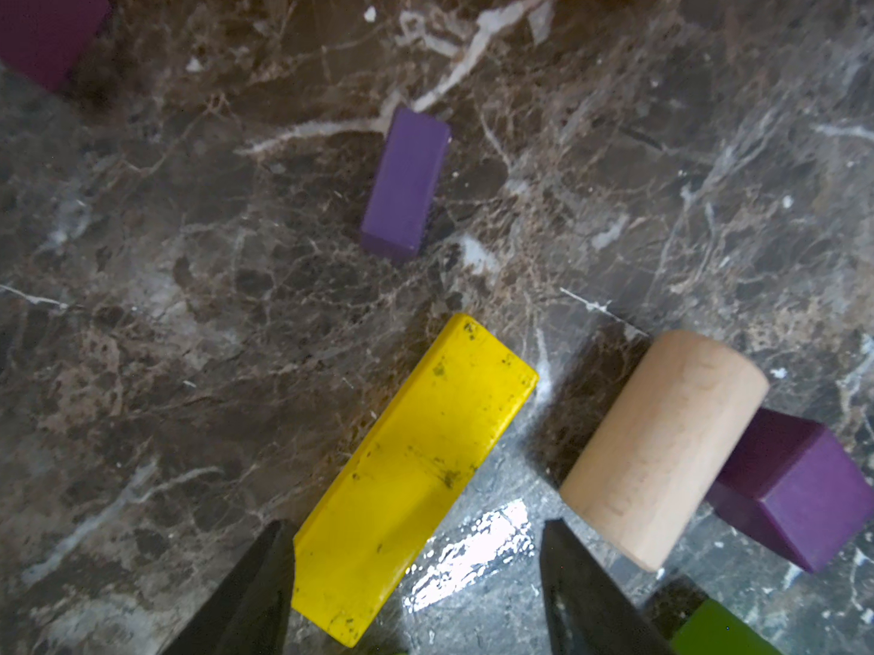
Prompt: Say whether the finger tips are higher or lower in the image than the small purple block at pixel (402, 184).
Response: The finger tips are lower in the image.

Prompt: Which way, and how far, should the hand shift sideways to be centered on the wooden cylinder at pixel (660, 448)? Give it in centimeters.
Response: About 6.6 cm right, I think.

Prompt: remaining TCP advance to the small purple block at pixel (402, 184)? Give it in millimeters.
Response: 37 mm more.

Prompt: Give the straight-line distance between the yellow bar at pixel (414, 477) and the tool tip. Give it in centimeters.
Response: approx 2.0 cm

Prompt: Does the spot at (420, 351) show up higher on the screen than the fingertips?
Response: Yes.

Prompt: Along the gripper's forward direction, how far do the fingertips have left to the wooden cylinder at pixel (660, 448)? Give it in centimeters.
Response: The wooden cylinder at pixel (660, 448) is 1.9 cm ahead.

